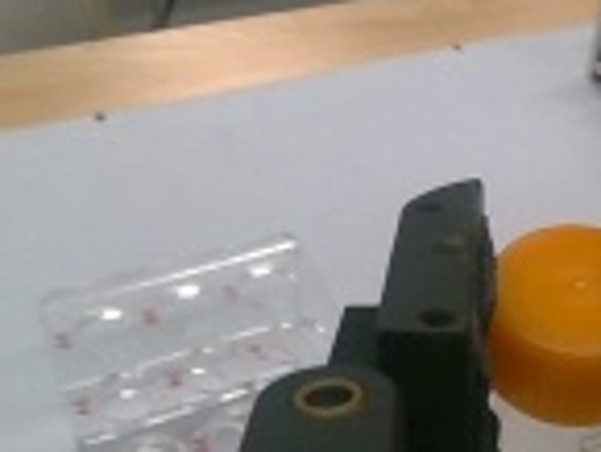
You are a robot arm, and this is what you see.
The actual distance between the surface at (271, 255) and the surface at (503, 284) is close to 201 millimeters.
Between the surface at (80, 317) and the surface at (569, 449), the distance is 199 millimeters.
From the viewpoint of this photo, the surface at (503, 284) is 92 millimeters away.
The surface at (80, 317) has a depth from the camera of 273 millimeters.
